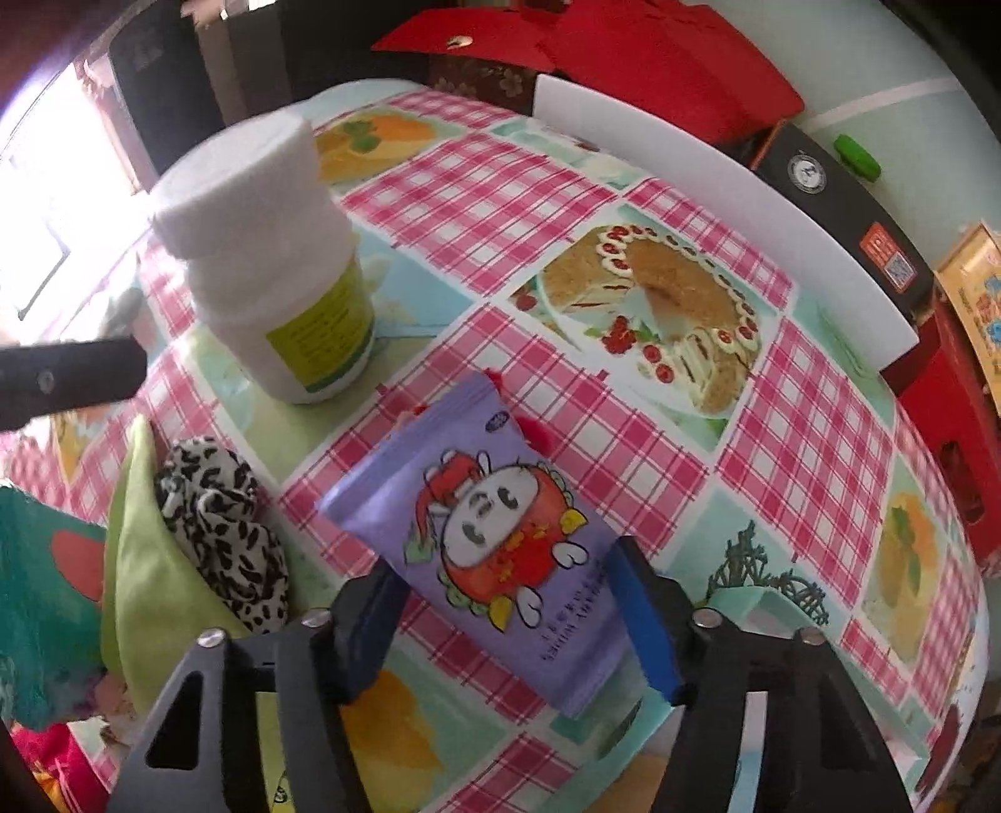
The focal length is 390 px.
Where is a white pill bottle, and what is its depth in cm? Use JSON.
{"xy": [258, 232], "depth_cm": 6.9}
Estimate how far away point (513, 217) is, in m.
0.187
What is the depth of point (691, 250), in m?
0.189
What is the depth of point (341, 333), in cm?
11.8
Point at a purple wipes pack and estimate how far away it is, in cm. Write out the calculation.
Pixel: (485, 529)
Opposite edges: (443, 615), (562, 476)
Size in the image = sqrt((562 - 443)^2 + (615 - 476)^2) = 183 px
Physical size ≈ 5.1 cm
Depth = focal length * physical size / size in the image = 390 * 5.1 / 183 = 10.9 cm
